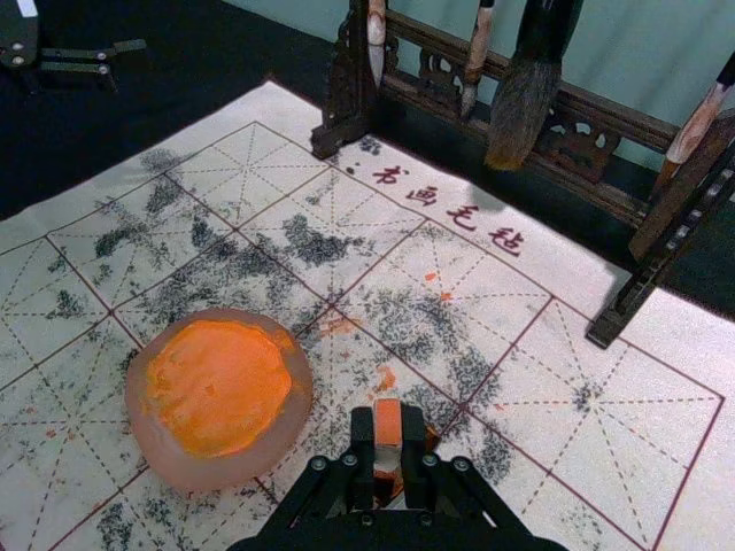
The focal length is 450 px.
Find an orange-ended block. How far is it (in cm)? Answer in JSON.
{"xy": [388, 435], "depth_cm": 14.6}
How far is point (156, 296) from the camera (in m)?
0.29
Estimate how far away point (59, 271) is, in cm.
30.6
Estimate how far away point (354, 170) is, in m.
0.37
